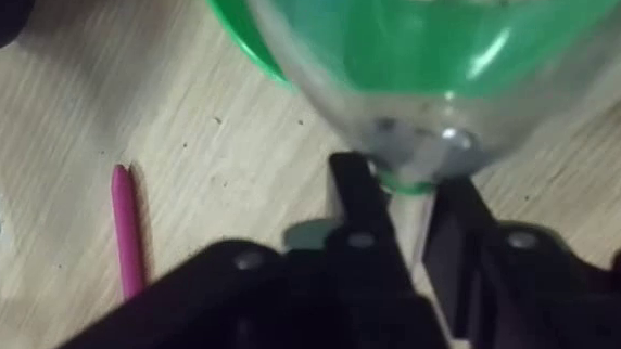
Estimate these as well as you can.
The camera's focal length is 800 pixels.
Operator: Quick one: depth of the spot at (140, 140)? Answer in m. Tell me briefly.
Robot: The distance from the camera to the spot at (140, 140) is 0.413 metres.
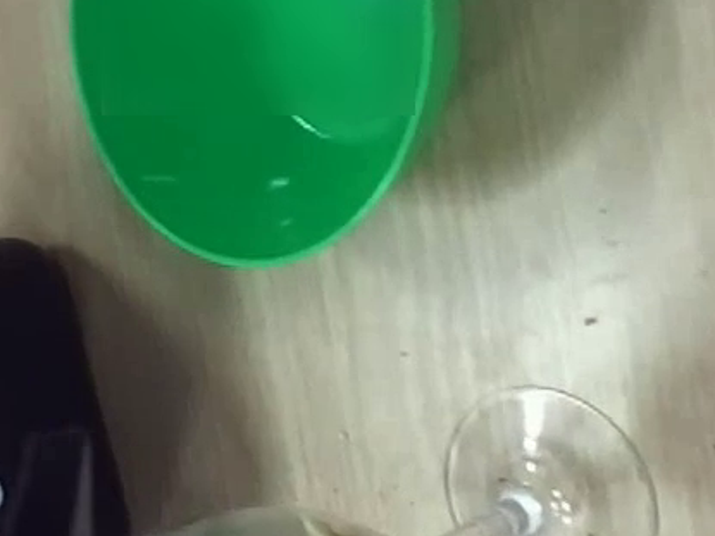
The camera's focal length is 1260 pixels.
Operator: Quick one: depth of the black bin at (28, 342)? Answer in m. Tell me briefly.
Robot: The distance from the camera to the black bin at (28, 342) is 0.554 metres.
